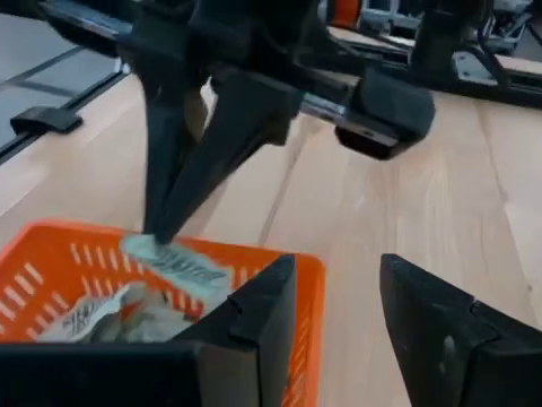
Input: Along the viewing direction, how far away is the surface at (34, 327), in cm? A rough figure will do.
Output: I'd say 19 cm.
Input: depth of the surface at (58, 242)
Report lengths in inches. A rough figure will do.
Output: Around 8 in.
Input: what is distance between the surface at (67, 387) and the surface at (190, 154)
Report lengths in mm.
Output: My estimate is 135 mm.
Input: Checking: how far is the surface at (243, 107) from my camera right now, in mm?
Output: That's 146 mm.
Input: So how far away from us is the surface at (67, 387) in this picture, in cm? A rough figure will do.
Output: That's 4 cm.
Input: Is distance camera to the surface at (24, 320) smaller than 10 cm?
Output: nope
